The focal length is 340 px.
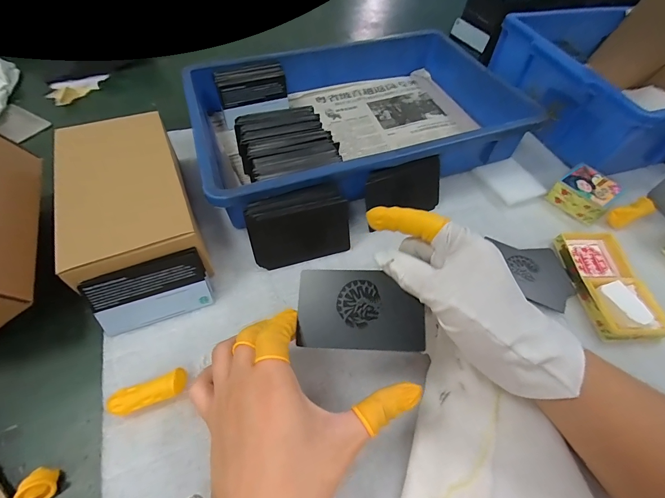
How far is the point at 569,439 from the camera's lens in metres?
0.231

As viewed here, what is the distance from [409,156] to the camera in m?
0.341

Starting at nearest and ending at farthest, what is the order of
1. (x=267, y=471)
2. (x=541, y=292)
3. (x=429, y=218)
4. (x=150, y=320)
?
(x=267, y=471)
(x=429, y=218)
(x=150, y=320)
(x=541, y=292)

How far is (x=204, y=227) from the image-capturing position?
35.4 centimetres

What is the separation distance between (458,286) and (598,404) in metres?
0.126

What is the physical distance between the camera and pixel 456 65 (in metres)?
0.472

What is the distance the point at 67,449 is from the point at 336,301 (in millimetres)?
211

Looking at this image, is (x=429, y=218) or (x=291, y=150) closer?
(x=429, y=218)

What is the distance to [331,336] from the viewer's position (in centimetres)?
22.7

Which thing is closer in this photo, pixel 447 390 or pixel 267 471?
pixel 267 471

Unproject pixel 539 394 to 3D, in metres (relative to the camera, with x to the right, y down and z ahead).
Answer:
(0.129, 0.091, 0.212)

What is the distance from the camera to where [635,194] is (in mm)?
403

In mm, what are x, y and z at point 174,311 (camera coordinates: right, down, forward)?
(-134, 53, 289)

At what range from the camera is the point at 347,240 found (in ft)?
1.105

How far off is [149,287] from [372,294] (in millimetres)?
180

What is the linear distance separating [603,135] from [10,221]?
1.906 ft

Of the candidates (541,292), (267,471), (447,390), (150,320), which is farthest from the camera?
(541,292)

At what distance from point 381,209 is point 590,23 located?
0.556 metres

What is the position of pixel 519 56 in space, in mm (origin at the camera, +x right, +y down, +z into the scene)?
(243, -250, 440)

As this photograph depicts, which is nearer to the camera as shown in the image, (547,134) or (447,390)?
(447,390)

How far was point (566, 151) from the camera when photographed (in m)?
0.432

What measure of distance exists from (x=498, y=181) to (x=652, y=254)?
0.168 metres

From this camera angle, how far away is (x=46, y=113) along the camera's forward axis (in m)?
0.445
